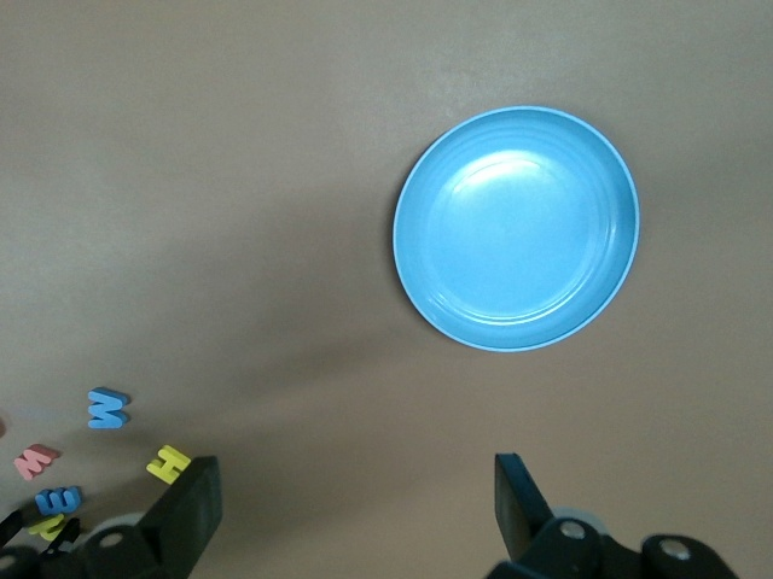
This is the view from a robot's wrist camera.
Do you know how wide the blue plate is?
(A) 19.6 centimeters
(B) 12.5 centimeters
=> A
